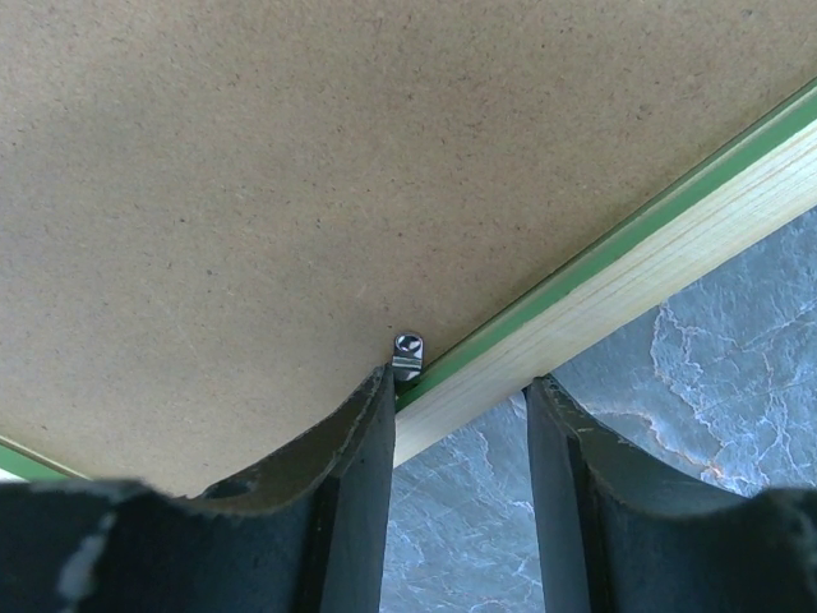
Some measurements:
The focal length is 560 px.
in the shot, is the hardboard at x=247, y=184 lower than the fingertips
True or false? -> False
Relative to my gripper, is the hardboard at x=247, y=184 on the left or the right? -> left
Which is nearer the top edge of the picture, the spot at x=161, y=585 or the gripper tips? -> The gripper tips
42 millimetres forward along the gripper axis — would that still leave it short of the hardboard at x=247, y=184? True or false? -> False
